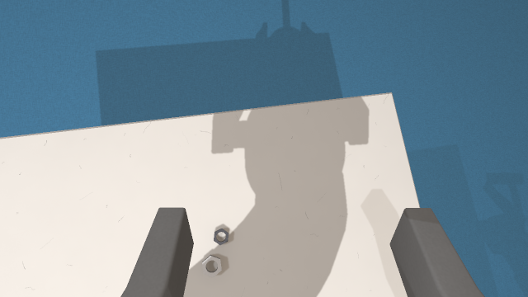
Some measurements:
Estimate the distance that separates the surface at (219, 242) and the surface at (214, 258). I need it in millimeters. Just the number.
14

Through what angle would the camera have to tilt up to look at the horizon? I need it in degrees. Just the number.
76

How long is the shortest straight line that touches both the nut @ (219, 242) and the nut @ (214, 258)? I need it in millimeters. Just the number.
11

